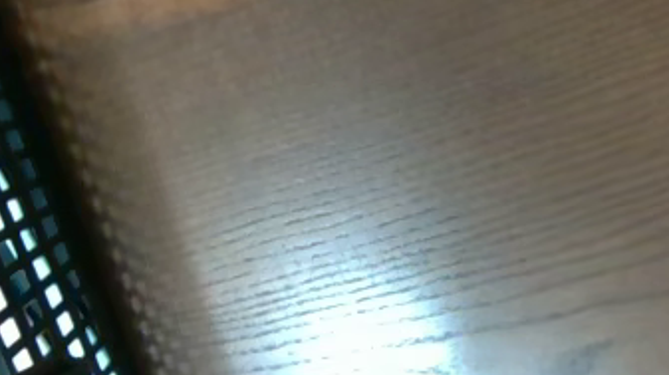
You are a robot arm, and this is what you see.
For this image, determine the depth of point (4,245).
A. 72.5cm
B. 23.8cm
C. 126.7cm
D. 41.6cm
B.
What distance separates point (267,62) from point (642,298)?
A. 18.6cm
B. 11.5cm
A.
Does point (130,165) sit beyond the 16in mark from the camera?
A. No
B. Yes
A.
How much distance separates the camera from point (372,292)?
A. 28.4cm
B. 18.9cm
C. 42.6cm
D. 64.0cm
A.
